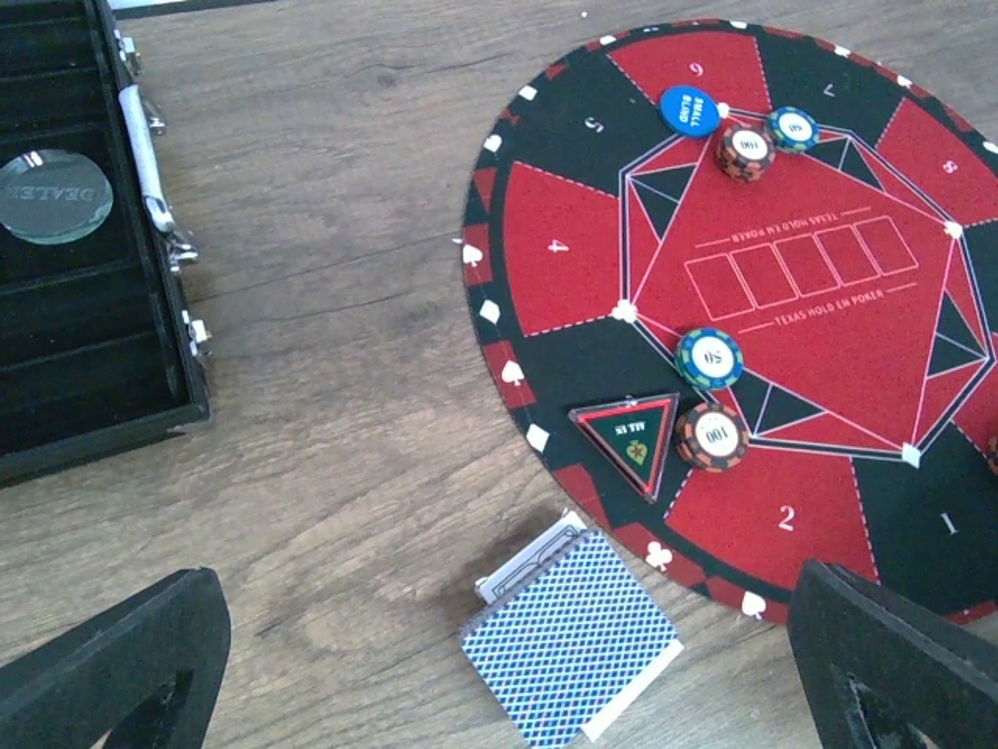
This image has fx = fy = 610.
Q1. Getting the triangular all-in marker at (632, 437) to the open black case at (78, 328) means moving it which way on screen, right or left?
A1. left

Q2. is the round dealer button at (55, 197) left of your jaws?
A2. yes

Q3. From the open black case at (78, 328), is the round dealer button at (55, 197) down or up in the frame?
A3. up

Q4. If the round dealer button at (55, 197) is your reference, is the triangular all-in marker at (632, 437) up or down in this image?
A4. down

